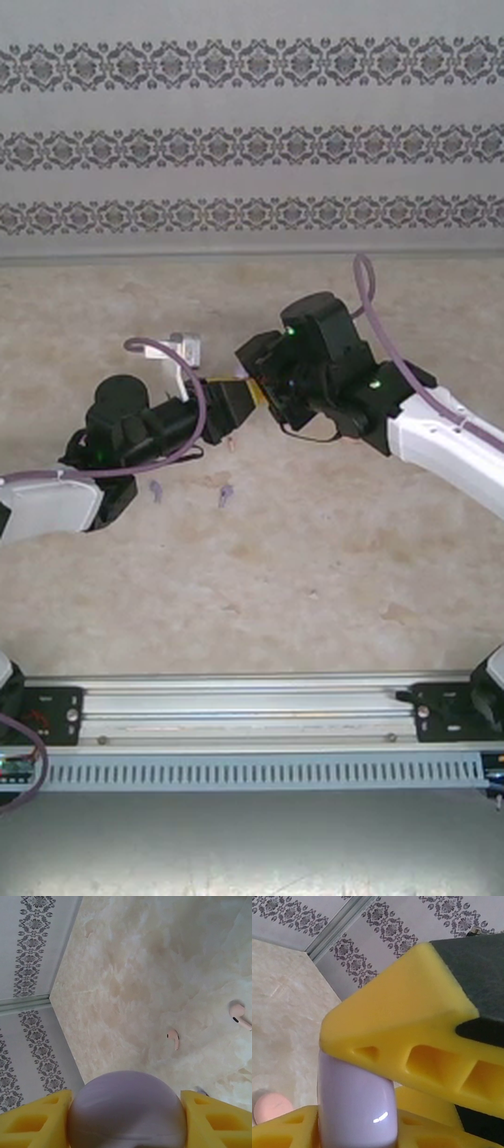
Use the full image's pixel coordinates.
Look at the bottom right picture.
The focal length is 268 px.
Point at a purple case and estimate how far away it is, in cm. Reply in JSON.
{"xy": [357, 1110], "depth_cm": 6.6}
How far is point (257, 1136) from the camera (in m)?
0.07
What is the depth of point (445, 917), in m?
0.64
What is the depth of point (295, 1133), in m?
0.07
